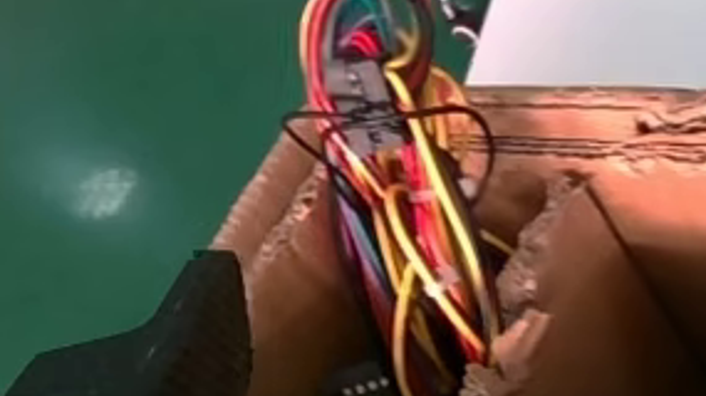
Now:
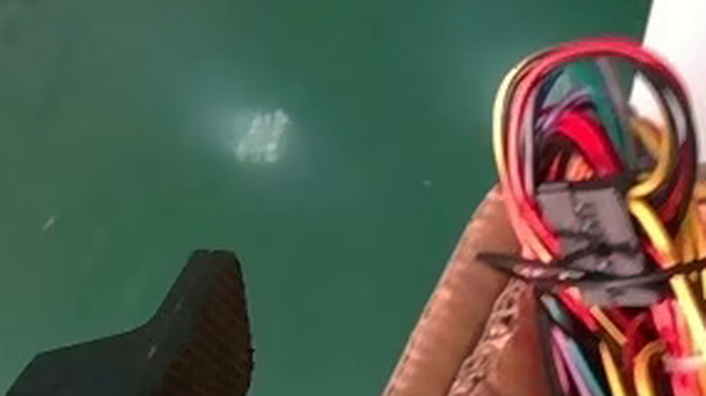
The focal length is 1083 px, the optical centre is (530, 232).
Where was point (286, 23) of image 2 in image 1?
[138, 70]
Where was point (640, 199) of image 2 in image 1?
[393, 69]
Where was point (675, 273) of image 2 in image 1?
[412, 116]
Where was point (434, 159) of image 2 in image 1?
hidden
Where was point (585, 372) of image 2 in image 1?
[363, 236]
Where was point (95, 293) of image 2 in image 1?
out of view
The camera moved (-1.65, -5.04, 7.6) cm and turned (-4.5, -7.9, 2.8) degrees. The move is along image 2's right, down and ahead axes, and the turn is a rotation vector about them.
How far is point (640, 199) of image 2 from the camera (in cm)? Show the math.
Match in image 1: (393, 69)
Lens distortion: small
Without the rotation = (393, 69) rotated by (4.5, 7.9, -2.8) degrees = (532, -14)
Shift in y = -14 - 199 = -213 px
Pixels from centre = -14 - 232 = -246 px
Depth = (focal length · move down - pixels from centre · move ahead) / shift = (1083 · (-5.04) - (-246) · 7.6) / (-213) = (-5458.32 - (-1869.6)) / (-213) = -3588.72 / (-213) = 16.8 cm
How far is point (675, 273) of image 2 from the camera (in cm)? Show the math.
Match in image 1: (412, 116)
Lens distortion: small
Without the rotation = (412, 116) rotated by (4.5, 7.9, -2.8) degrees = (554, 32)
Shift in y = 32 - 273 = -241 px
Pixels from centre = 32 - 232 = -200 px
Depth = (focal length · move down - pixels from centre · move ahead) / shift = (1083 · (-5.04) - (-200) · 7.6) / (-241) = (-5458.32 - (-1520)) / (-241) = -3938.32 / (-241) = 16.3 cm
